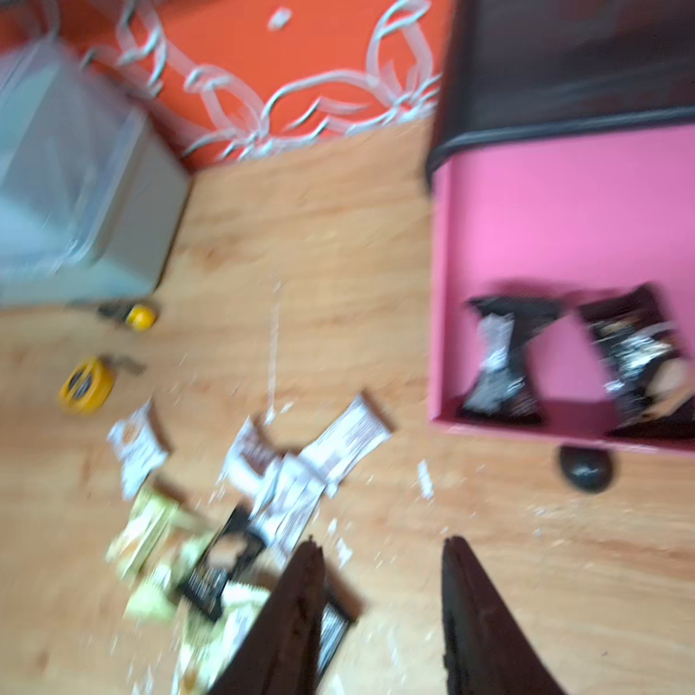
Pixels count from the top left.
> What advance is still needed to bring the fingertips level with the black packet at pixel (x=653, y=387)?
4.1 inches
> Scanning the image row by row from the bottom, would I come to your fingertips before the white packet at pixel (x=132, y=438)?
yes
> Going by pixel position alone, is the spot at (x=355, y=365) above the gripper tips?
yes
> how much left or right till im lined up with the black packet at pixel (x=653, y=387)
right: 5.3 inches
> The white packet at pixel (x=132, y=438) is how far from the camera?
17.1 inches
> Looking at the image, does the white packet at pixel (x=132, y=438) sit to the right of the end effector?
no
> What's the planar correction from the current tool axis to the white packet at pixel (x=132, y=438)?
left: 11.0 inches, then down: 7.8 inches
